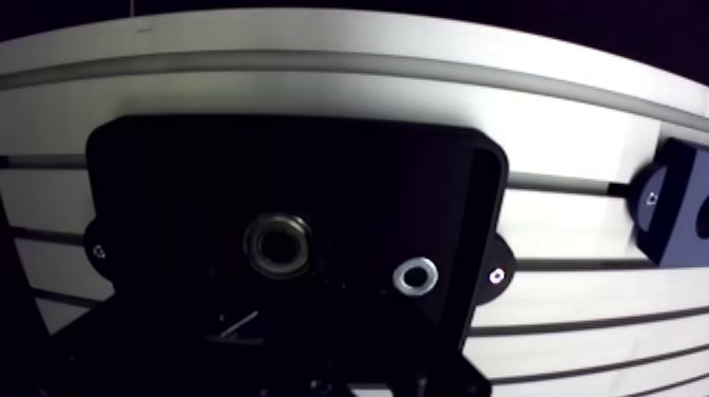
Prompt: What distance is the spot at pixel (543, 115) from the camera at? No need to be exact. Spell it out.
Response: seven inches

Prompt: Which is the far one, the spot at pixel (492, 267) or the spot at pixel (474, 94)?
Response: the spot at pixel (492, 267)

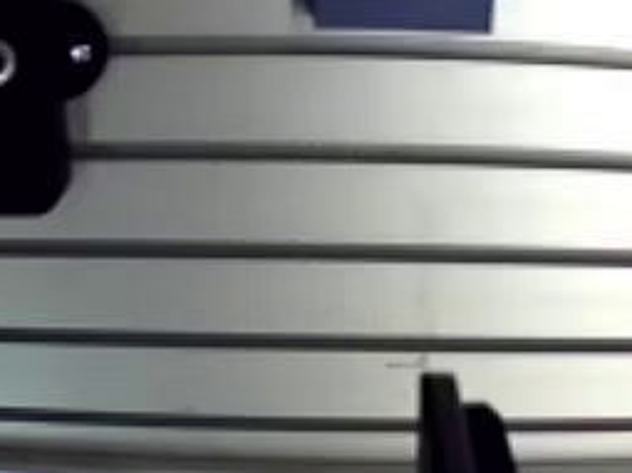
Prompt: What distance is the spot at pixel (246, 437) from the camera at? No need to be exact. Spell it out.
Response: twenty inches

